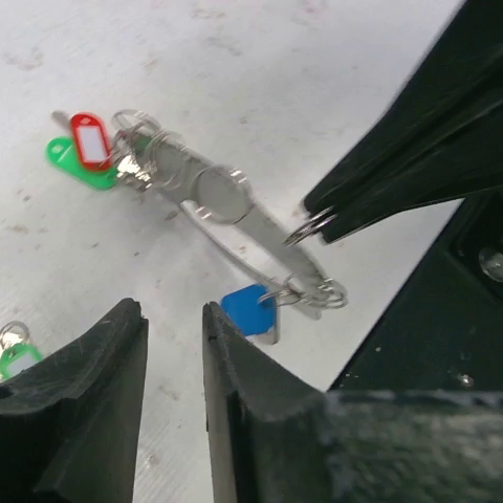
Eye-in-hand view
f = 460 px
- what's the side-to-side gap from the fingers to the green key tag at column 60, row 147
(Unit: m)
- Left by 0.079 m
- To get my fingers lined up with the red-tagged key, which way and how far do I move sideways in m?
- Left by 0.062 m
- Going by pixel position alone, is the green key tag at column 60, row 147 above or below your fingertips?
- Above
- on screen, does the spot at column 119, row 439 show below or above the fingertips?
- Below
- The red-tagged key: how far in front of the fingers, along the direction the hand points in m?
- 0.175 m
